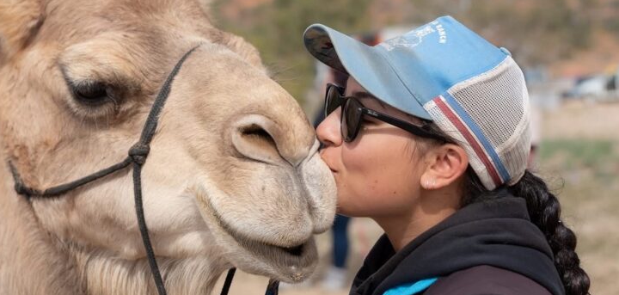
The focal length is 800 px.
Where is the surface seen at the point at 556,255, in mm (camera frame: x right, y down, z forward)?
(692, 303, 2255)

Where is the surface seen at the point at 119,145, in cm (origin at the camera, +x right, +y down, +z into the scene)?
(-59, -1, 247)

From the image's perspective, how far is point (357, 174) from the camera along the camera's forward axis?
85.5 inches

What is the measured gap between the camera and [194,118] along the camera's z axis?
2.41m

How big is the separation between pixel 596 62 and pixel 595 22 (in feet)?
34.0

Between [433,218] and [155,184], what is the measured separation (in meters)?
0.83

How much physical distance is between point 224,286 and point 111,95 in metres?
0.70

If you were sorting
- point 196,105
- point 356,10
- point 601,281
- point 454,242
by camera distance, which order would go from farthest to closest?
point 356,10, point 601,281, point 196,105, point 454,242

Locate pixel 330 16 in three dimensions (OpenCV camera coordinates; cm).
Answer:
(100, -621, 3820)

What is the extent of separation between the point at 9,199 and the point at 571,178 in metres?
14.4

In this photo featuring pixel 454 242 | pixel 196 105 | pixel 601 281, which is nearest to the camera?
pixel 454 242

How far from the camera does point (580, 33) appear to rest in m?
46.8

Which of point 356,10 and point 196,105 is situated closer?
point 196,105

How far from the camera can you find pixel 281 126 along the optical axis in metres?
2.23

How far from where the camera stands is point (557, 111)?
3530cm

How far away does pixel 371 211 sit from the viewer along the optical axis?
7.21ft

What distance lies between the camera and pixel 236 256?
2.29 metres

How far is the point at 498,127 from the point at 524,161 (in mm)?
169

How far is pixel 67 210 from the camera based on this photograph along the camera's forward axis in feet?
8.31

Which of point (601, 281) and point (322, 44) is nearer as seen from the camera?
point (322, 44)

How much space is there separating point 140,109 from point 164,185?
10.4 inches

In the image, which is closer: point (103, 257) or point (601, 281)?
point (103, 257)

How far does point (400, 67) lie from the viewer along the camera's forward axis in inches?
81.6
